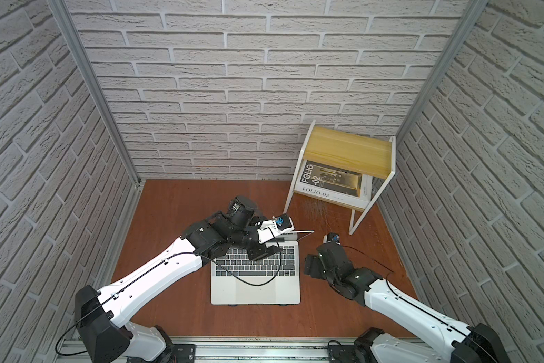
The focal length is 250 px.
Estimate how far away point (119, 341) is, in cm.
42.6
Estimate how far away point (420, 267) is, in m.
0.949
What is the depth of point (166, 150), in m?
1.131
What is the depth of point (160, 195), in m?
1.164
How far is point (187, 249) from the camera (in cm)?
48.2
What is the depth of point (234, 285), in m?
0.856
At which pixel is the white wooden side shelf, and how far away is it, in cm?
(364, 154), 86.7 cm
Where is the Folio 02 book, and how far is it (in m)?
(318, 178), 0.962 m
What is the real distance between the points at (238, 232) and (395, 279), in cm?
70.9
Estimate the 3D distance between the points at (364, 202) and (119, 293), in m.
0.819
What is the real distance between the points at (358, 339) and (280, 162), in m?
0.763
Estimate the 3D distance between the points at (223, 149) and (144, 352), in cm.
81.8
